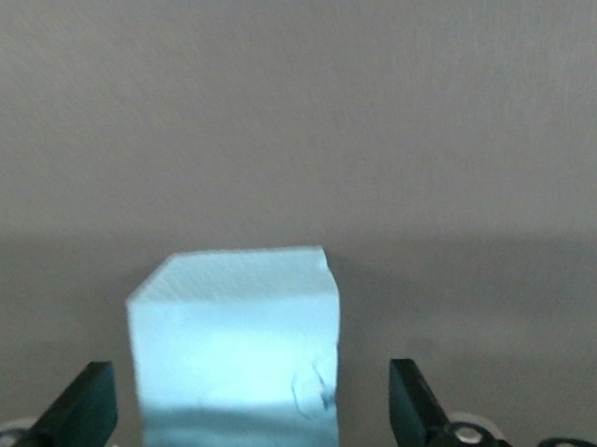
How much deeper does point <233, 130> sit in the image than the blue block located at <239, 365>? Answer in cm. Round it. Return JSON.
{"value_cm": 5}

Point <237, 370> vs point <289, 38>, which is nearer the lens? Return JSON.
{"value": "point <237, 370>"}

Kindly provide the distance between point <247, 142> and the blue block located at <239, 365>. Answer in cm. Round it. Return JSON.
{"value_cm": 9}

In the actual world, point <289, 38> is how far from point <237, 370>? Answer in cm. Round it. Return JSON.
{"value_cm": 12}

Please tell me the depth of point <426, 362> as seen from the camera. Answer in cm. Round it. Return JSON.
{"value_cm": 20}

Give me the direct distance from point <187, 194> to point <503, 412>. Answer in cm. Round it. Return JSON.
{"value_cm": 16}

